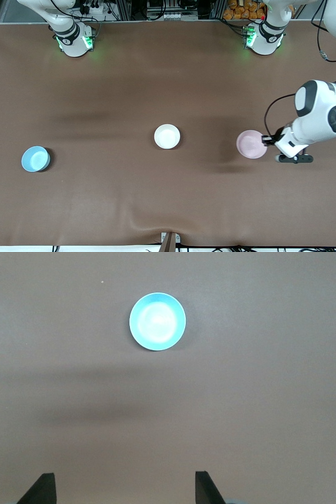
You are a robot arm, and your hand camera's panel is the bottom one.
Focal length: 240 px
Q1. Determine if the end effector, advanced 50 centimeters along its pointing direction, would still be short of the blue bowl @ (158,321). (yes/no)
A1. no

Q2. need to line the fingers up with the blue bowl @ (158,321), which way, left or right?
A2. right

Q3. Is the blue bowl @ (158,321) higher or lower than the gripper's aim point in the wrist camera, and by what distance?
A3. 17.0 centimeters up

